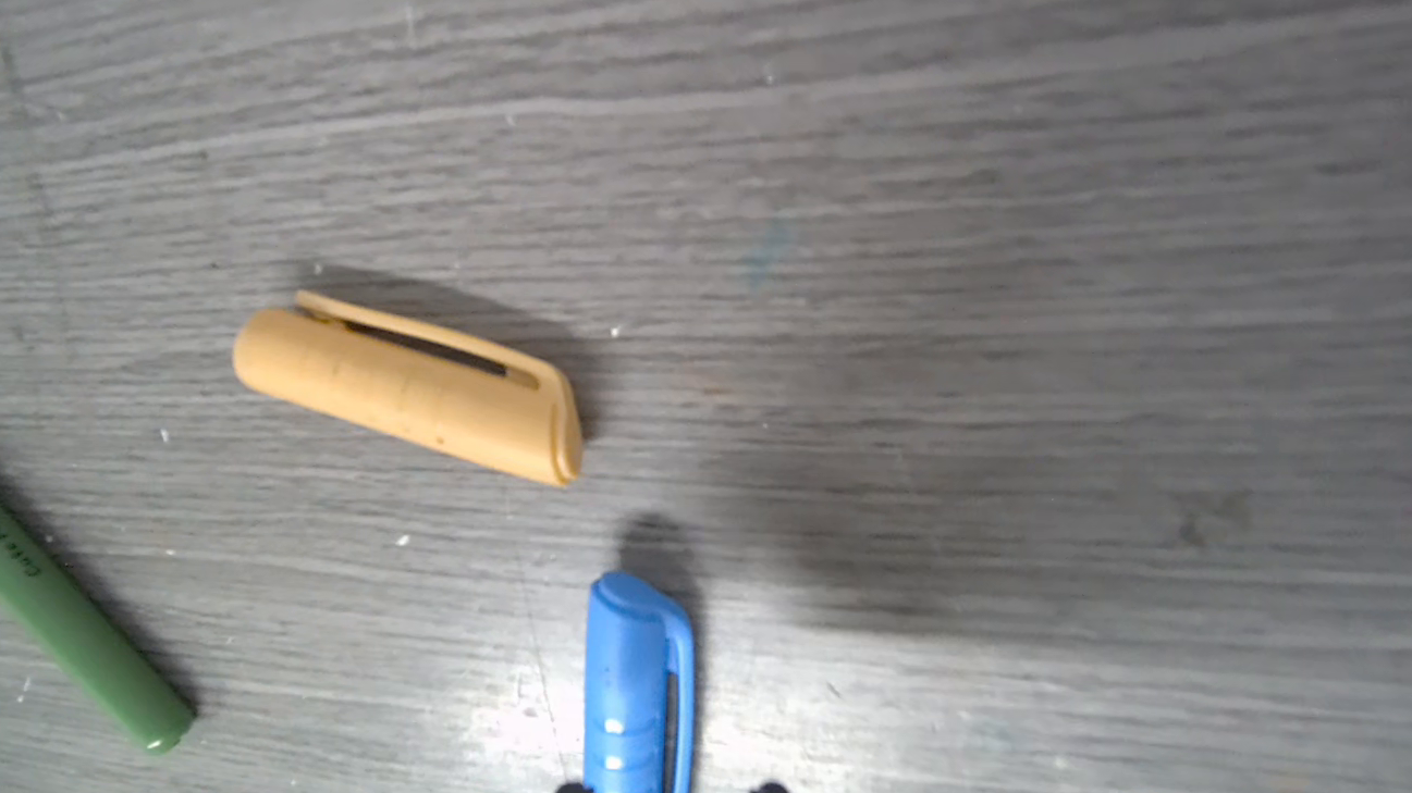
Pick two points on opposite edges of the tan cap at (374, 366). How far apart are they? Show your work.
Physical size: about 5.8 cm
Opposite edges: (246, 324), (582, 436)
Apparent size = sqrt((582 - 246)^2 + (436 - 324)^2) = 354 px
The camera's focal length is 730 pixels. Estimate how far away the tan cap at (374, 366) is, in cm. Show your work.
Depth = focal length * physical size / apparent size = 730 * 5.8 / 354 = 12.0 cm
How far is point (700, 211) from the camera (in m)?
0.106
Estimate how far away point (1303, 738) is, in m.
0.099
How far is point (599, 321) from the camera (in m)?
0.113
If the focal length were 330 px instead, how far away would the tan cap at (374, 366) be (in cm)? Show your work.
Depth = focal length * physical size / apparent size = 330 * 5.8 / 354 = 5.4 cm
